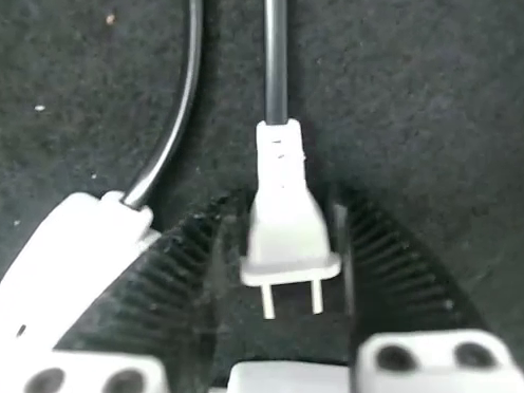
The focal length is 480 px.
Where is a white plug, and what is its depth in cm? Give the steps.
Location: (288, 243)
Opposite edges: (291, 119), (291, 282)
Apparent size = 282 - 119 = 163 px
Physical size ≈ 3.8 cm
Distance from the camera = focal length · physical size / apparent size = 480 · 3.8 / 163 = 11.2 cm
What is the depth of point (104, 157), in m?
0.112
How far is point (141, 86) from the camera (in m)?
0.105
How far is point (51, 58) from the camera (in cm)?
10.2
